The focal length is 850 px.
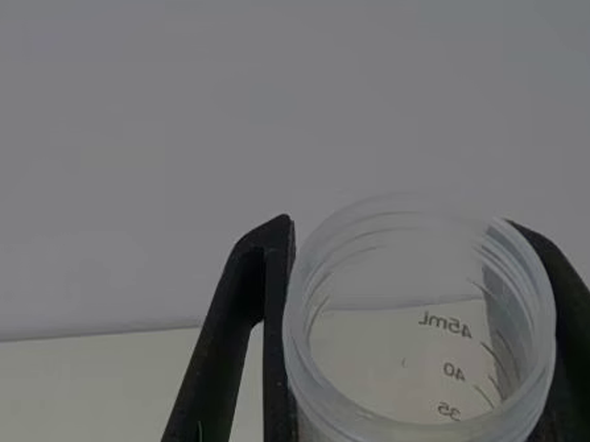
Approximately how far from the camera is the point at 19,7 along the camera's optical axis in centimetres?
32.0

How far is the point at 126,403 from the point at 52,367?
45mm

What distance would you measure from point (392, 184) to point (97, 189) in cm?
12.6

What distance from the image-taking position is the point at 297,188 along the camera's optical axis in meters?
0.369

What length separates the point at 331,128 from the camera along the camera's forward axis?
13.92 inches

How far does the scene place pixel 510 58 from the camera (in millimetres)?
338

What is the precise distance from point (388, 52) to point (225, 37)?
2.49 inches

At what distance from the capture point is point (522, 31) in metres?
0.332

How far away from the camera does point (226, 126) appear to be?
351 millimetres

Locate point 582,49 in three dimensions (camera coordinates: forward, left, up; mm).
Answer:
(337, -114, 67)

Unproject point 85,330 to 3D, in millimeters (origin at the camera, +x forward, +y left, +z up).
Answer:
(412, 101, -53)

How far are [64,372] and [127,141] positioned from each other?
115 mm

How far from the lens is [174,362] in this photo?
0.394 metres

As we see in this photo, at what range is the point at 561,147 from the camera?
14.26 inches

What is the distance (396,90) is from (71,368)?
195 mm

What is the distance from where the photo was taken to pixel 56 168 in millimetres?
360

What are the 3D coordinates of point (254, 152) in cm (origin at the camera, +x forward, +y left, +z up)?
(35.9, 1.7, 2.8)

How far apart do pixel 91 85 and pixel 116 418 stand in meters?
0.142
